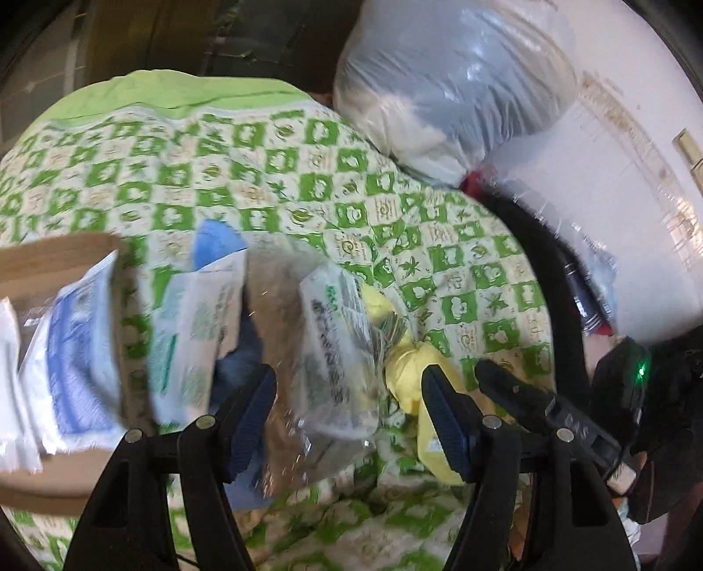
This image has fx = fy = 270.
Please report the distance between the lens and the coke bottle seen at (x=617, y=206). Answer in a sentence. I can't spot any coke bottle.
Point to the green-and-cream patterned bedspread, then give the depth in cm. (x=273, y=176), 30.6 cm
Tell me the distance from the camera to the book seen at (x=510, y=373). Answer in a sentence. I can't spot any book.
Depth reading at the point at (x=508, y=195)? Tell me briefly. 35.6 cm or so.
